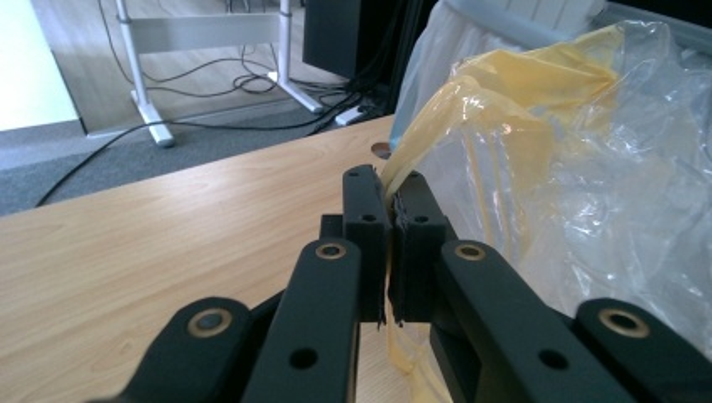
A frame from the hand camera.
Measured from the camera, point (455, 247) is 7.9 centimeters away.
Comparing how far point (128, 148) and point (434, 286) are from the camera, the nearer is point (434, 286).
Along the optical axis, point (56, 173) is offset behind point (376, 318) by 119.6 centimeters.
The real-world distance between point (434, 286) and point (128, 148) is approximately 166.8 centimeters.
